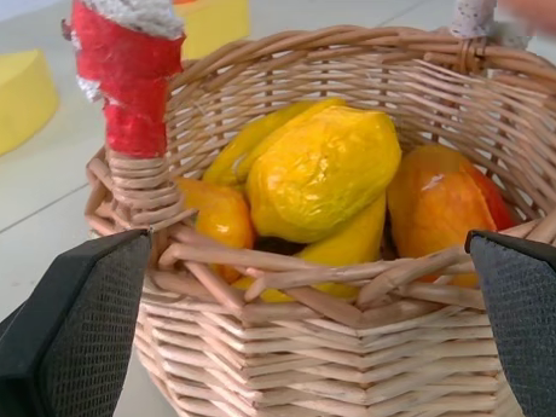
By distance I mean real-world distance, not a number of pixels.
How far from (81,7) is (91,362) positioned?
0.070 metres

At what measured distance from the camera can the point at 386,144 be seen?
20.2 cm

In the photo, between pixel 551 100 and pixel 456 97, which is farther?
pixel 456 97

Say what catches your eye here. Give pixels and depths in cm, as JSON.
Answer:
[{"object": "wicker basket", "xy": [387, 405], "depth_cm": 13.0}]

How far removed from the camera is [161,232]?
0.123 metres

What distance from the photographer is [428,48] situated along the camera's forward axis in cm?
24.1

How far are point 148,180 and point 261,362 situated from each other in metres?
0.056

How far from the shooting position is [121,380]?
8.3 centimetres

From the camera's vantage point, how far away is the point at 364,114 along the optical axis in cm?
20.5

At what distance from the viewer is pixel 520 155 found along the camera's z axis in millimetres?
219

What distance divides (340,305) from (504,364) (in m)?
0.036

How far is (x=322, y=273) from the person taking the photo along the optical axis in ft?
0.363

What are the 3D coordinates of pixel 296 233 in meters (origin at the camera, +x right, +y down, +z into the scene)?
(0.008, 0.010, 0.196)

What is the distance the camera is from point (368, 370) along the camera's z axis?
12.2cm

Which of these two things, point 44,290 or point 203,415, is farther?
point 203,415

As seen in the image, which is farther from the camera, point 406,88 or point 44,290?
point 406,88

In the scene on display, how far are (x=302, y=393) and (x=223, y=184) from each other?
0.402 ft

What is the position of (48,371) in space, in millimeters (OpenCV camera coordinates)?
(-29, 21, 59)
